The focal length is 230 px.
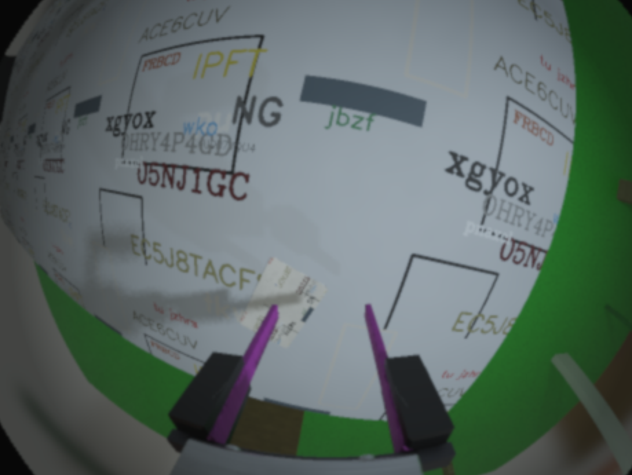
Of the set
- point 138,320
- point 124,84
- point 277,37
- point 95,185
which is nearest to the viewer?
point 277,37

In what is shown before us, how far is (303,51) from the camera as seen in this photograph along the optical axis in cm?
13.8

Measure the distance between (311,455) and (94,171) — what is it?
9.299 ft

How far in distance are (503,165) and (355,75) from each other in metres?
0.136

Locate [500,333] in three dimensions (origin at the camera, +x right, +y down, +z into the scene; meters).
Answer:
(0.200, 0.106, 0.184)

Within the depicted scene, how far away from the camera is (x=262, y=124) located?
0.159 meters

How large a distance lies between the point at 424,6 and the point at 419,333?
296 millimetres

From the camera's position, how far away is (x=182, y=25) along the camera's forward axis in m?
0.134

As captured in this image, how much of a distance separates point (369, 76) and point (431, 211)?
0.111m

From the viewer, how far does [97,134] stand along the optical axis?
7.01 inches

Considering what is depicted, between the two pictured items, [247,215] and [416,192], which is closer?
[416,192]

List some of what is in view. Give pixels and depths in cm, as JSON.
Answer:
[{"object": "card", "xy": [289, 296], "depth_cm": 19.7}]

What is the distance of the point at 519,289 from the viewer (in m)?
0.167

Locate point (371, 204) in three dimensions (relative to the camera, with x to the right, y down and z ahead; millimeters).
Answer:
(40, -24, 166)

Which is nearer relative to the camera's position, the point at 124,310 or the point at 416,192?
the point at 416,192

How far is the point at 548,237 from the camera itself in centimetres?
14.7

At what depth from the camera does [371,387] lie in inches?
8.81

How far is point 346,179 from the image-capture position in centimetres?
16.3
